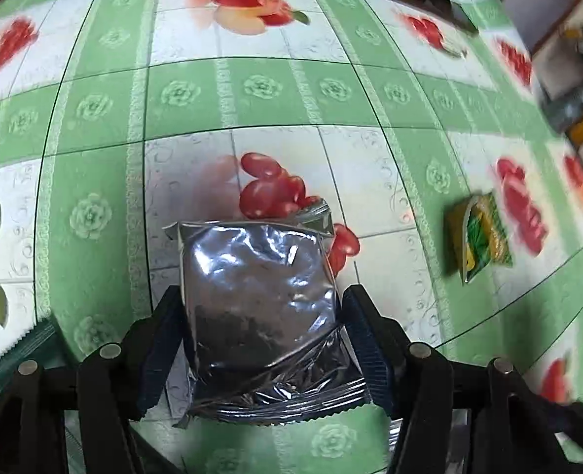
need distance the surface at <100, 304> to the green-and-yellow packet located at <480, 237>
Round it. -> 0.19 m
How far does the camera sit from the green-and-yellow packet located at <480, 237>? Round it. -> 0.15 m
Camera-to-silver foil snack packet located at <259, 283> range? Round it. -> 0.11 m
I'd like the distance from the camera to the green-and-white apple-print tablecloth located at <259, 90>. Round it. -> 0.16 m
